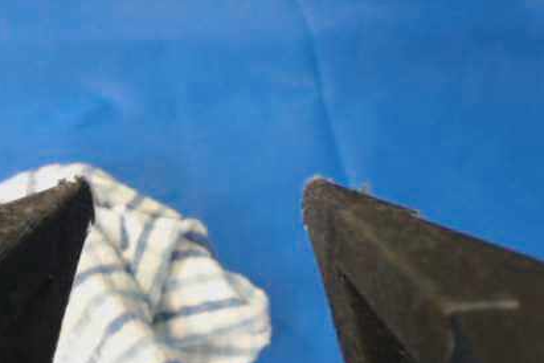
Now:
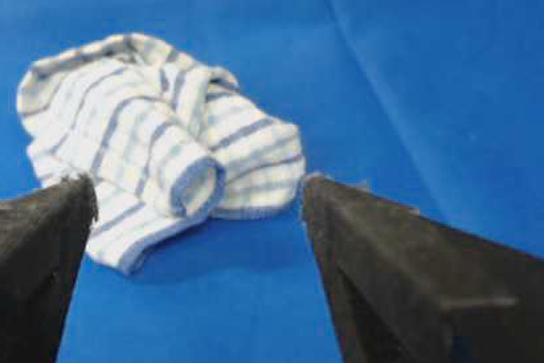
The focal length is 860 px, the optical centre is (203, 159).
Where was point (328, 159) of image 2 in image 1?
[297, 299]
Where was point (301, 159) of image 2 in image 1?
[267, 330]
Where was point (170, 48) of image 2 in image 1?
[133, 190]
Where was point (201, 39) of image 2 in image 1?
[170, 104]
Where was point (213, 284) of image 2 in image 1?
out of view
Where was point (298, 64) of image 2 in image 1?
[274, 152]
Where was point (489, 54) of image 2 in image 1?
[481, 154]
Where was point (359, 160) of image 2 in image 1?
hidden
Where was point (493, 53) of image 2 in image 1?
[486, 152]
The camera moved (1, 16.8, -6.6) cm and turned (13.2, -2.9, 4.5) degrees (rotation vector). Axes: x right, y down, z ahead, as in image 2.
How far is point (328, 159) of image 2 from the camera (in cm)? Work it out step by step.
Same point in image 1: (297, 299)
Lens distortion: small
With the camera's turn undone = (297, 299) rotated by (-13.2, 2.9, -4.5) degrees = (369, 506)
Parallax in y = 506 − 159 = 347 px
Pixels from centre = 506 − 159 = 347 px
Depth = (focal length × move down − pixels from centre × move ahead) / parallax = (860 × 16.8 − 347 × (-6.6)) / 347 = (14448 − (-2290.2)) / 347 = 16738.2 / 347 = 48.2 cm
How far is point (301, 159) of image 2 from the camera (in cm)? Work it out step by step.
Same point in image 1: (267, 330)
Lens distortion: small
With the camera's turn undone = (267, 330) rotated by (-13.2, 2.9, -4.5) degrees = (340, 543)
Parallax in y = 543 − 159 = 384 px
Pixels from centre = 543 − 159 = 384 px
Depth = (focal length × move down − pixels from centre × move ahead) / parallax = (860 × 16.8 − 384 × (-6.6)) / 384 = (14448 − (-2534.4)) / 384 = 16982.4 / 384 = 44.2 cm
